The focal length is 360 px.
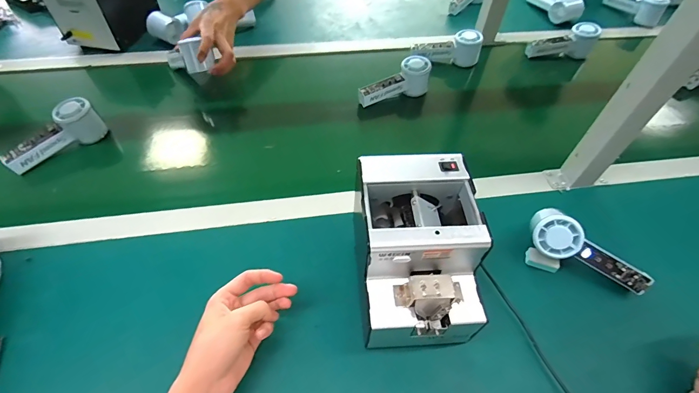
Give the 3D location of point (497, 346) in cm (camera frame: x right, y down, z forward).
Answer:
(18.1, 18.5, 44.2)

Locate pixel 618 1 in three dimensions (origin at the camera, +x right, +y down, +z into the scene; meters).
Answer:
(0.720, -0.521, 0.963)

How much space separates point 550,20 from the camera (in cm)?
93.2

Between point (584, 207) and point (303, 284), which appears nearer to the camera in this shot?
point (303, 284)

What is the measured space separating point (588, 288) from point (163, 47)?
954mm

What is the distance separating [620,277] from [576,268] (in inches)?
1.93

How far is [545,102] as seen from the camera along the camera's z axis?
1.47 m

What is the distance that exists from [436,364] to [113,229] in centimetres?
48.9

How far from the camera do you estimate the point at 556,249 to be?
0.47 m

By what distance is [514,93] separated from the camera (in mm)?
1552

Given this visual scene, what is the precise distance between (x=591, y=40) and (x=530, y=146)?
861 mm

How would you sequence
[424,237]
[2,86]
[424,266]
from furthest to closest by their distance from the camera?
[2,86], [424,266], [424,237]

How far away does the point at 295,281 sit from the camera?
1.570 feet

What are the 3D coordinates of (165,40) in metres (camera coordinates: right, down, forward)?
(-0.416, -0.352, 0.811)

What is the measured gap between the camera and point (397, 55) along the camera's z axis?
0.78 m

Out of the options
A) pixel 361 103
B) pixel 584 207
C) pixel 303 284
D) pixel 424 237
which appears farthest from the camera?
pixel 361 103

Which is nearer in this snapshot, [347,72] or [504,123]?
[347,72]

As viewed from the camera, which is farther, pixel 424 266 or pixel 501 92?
pixel 501 92

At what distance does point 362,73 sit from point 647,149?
118.9 cm

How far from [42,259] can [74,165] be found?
22.7 centimetres

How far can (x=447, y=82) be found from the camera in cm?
84.1

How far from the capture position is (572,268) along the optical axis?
0.49 meters

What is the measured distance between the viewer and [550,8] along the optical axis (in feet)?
3.01
